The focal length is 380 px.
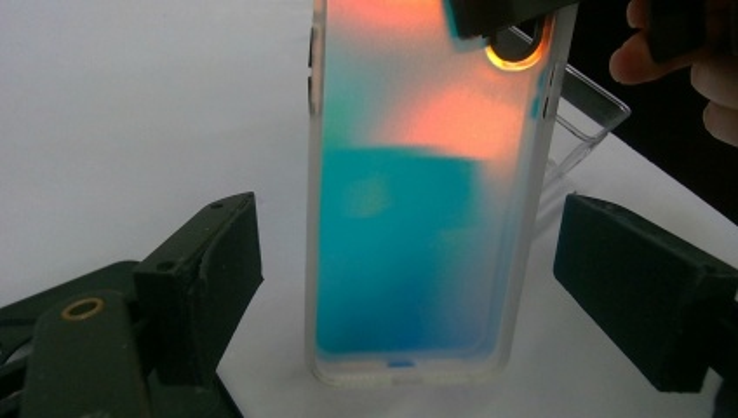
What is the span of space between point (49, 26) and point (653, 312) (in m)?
0.350

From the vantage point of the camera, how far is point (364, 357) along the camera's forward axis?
136mm

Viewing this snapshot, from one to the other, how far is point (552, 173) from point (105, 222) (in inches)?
12.51

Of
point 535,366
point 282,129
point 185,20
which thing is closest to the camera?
point 535,366

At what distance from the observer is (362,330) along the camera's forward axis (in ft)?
0.433

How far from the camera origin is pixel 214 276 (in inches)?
2.91

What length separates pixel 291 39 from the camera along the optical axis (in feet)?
1.100

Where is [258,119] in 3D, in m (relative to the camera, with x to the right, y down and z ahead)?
(-0.074, -0.060, 0.255)

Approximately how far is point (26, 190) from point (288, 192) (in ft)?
0.400

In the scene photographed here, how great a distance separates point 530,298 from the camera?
8.99 inches

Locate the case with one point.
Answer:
[418,216]

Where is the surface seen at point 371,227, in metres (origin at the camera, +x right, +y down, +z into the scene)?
(0.001, 0.006, 0.121)

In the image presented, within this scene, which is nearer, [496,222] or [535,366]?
[496,222]

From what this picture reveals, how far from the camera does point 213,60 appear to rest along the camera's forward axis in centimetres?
28.2

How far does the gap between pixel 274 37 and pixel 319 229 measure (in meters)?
0.269

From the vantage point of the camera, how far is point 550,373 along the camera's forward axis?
0.655 ft

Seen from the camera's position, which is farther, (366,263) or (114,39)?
(114,39)

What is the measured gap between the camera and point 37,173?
181 mm
